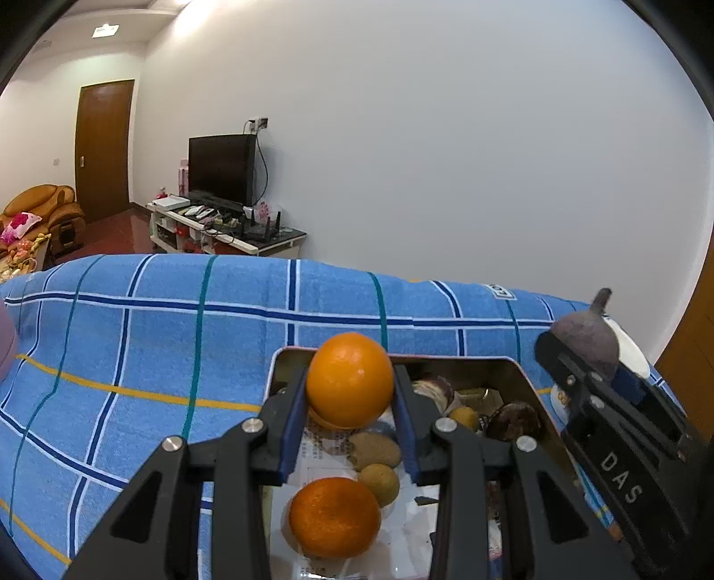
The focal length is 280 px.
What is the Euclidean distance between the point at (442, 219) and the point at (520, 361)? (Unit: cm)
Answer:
95.7 cm
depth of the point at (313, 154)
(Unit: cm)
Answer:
125.9 cm
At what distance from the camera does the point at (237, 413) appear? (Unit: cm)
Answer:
17.7 cm
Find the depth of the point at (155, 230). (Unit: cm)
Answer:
186.6 cm
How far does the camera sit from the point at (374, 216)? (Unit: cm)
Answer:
123.8 cm
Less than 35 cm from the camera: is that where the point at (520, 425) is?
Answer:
yes
